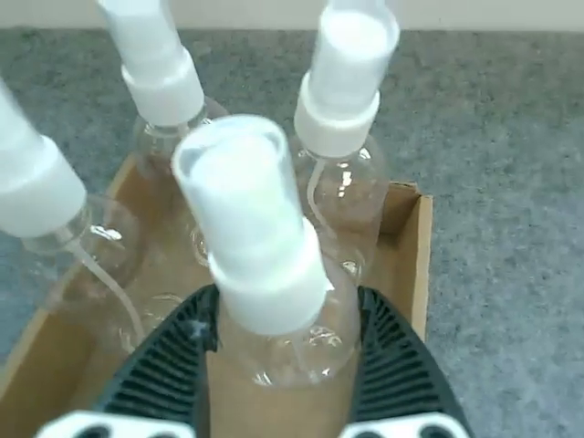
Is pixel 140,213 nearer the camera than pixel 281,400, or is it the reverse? pixel 281,400
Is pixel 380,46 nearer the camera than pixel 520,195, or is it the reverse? pixel 380,46
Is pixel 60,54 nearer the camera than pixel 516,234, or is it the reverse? pixel 516,234
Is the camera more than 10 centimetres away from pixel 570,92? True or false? true
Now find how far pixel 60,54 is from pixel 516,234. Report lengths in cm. 35.0
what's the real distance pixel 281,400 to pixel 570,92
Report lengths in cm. 27.6
